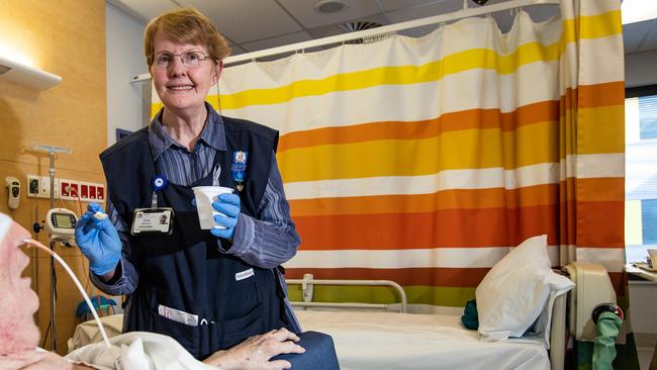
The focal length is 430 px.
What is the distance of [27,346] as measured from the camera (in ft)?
1.84

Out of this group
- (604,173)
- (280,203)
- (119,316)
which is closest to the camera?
(280,203)

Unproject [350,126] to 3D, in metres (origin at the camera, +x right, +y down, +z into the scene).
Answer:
(0.15, -0.39, 2.91)

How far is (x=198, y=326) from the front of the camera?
46.6 inches

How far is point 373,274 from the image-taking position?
110 inches

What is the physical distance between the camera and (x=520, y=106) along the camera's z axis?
8.13 feet

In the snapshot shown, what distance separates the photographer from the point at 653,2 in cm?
315

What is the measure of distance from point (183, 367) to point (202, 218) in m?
0.47

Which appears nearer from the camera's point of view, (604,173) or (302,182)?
(604,173)

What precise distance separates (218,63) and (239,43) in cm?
278

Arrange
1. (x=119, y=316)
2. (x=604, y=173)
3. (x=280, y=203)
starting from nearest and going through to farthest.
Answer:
(x=280, y=203), (x=604, y=173), (x=119, y=316)

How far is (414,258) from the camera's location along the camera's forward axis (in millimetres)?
2705

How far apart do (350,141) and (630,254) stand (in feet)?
11.0

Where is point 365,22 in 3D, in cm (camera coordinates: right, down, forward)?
(31, -135, 361)

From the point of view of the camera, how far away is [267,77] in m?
3.19

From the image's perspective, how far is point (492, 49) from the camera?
2562 millimetres

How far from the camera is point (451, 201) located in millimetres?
2553

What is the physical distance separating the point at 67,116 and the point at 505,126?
287 centimetres

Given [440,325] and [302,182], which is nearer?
[440,325]

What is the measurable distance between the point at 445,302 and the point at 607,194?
1051 mm

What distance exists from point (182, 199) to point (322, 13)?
8.80 feet

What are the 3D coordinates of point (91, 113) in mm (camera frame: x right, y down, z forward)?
(-1735, -522, 3172)

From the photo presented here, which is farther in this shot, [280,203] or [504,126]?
[504,126]
